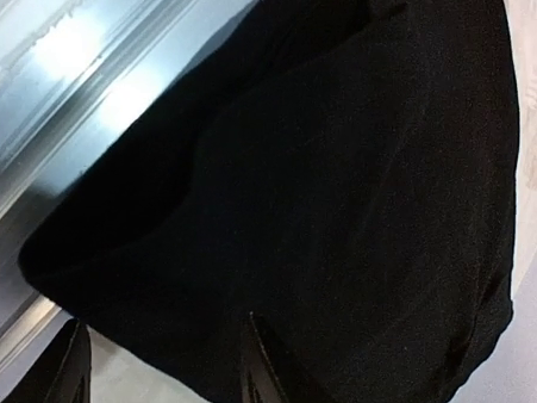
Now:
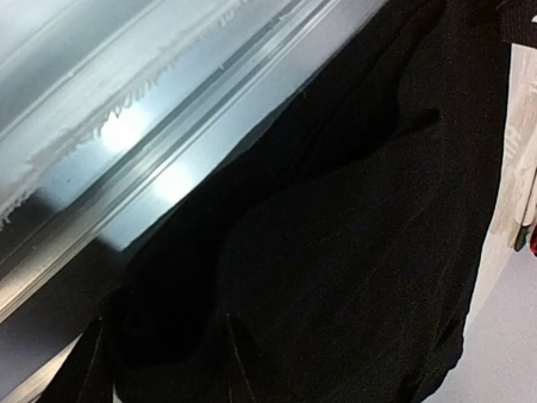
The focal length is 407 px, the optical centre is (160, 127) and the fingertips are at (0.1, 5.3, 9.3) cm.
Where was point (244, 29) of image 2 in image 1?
out of view
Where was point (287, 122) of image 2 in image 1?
[250, 28]
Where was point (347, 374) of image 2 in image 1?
[381, 326]
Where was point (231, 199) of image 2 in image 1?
[200, 105]
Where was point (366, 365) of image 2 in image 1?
[402, 316]
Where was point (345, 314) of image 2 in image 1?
[357, 246]
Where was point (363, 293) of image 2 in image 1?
[375, 225]
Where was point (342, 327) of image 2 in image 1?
[361, 263]
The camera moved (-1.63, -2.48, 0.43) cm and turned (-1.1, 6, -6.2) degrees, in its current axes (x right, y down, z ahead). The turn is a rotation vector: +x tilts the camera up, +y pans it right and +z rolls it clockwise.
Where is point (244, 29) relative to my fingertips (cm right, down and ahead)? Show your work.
In image 1: out of view, so can't triangulate
Depth ~ 8.6 cm
Right of the camera = (x - centre x) * depth / focal length = (244 - 160) * 8.6 / 407 = 1.8 cm
Down from the camera = (y - centre y) * depth / focal length = (29 - 127) * 8.6 / 407 = -2.1 cm
From the fingertips = (right, down, depth) - fingertips = (1.8, -2.1, 8.6) - (0.1, 5.3, 9.3) = (1.7, -7.4, -0.7) cm
If I closed now, would that point be between the fingertips? no
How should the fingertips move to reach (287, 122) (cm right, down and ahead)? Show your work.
In image 1: (250, 28)
Lens distortion: small
Corrected for the turn = (250, 28) rotated by (1.1, -6, 6.2) degrees = (217, 30)
Shift in y = 30 - 122 = -92 px
Pixels from centre = 30 - 127 = -97 px
Depth = (focal length * move down - pixels from centre * move ahead) / shift = (407 * (-2.48) - (-97) * 0.43) / (-92) = (-1009.36 - (-41.71)) / (-92) = -967.65 / (-92) = 10.5 cm
Right of the camera = (x - centre x) * depth / focal length = (287 - 160) * 10.5 / 407 = 3.3 cm
Down from the camera = (y - centre y) * depth / focal length = (122 - 127) * 10.5 / 407 = -0.1 cm
From the fingertips = (right, down, depth) - fingertips = (3.3, -0.1, 10.5) - (0.1, 5.3, 9.3) = (3.2, -5.4, 1.2) cm
If I closed now, would that point be between the fingertips? no
